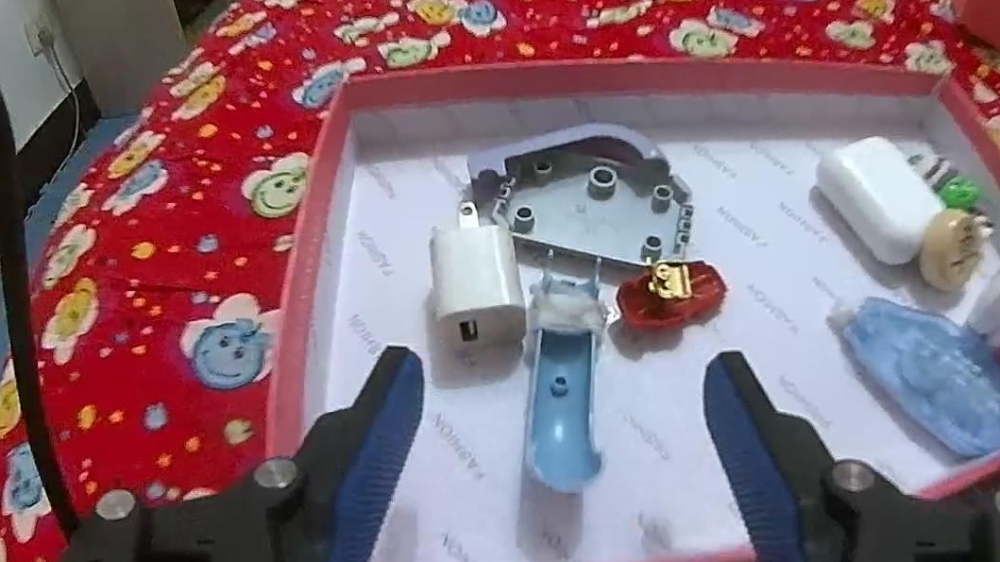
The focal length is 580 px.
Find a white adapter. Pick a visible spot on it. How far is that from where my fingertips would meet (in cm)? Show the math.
Where the fingertips would meet: pixel (558, 362), depth ≈ 13.1 cm
White adapter: pixel (476, 275), depth ≈ 16.2 cm
Ahead = object depth - fingertip depth = 16.2 - 13.1 = 3.1 cm
Right of the fingertips ≈ -2.3 cm
Down from the fingertips ≈ -1.7 cm
Total distance = √(ahead² + right² + down²) = √(3.1² + (-2.3)² + (-1.7)²) = 4.2 cm
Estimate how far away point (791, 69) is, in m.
0.227
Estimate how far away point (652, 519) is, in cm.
14.2
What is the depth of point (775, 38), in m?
0.316
